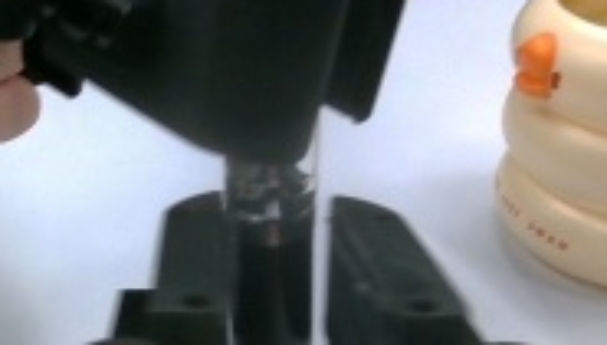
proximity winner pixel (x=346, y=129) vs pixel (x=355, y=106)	pixel (x=355, y=106)
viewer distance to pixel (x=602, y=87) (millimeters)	242
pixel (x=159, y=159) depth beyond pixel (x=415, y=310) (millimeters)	324
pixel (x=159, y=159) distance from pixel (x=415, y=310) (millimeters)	337
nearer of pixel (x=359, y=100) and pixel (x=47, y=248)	pixel (x=359, y=100)
